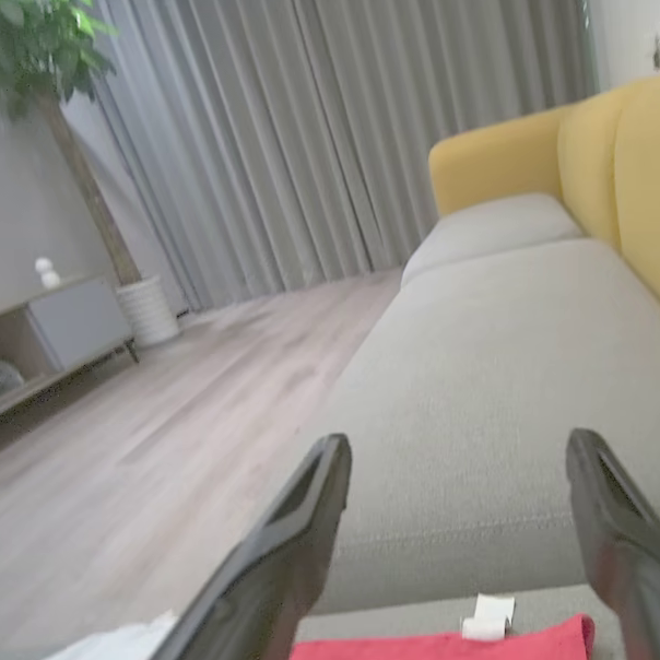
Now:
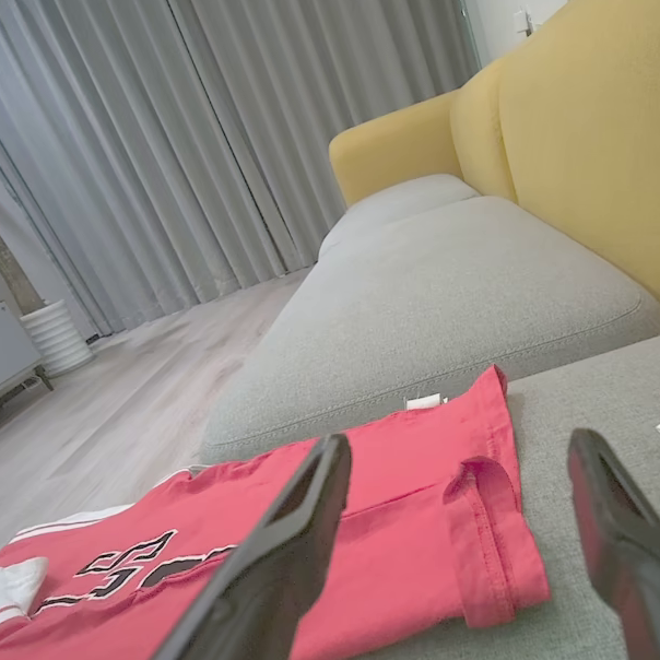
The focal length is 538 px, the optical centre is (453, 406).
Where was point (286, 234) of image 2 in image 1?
[376, 231]
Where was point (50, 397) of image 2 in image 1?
[135, 370]
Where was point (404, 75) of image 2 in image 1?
[515, 79]
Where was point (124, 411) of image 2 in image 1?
[196, 402]
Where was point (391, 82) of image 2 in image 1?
[500, 85]
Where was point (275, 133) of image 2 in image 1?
[378, 131]
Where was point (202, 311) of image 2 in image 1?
[287, 301]
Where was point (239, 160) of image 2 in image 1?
[340, 155]
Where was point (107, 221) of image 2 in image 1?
[209, 202]
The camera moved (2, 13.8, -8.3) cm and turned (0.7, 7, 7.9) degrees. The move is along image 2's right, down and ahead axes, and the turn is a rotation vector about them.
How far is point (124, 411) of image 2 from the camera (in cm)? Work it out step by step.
In image 1: (196, 402)
Lens distortion: small
Without the rotation = (196, 402) rotated by (-0.7, -7, -7.9) degrees = (112, 451)
Shift in y = 451 - 411 = 40 px
Pixels from centre = 451 - 406 = 45 px
Depth = (focal length · move down - pixels from centre · move ahead) / shift = (538 · 13.8 - 45 · (-8.3)) / 40 = (7424.4 - (-373.5)) / 40 = 7797.9 / 40 = 194.9 cm
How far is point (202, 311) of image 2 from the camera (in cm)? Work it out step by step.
In image 1: (287, 301)
Lens distortion: small
Without the rotation = (287, 301) rotated by (-0.7, -7, -7.9) degrees = (199, 332)
Shift in y = 332 - 311 = 21 px
Pixels from centre = 332 - 406 = -74 px
Depth = (focal length · move down - pixels from centre · move ahead) / shift = (538 · 13.8 - (-74) · (-8.3)) / 21 = (7424.4 - 614.2) / 21 = 6810.2 / 21 = 324.3 cm
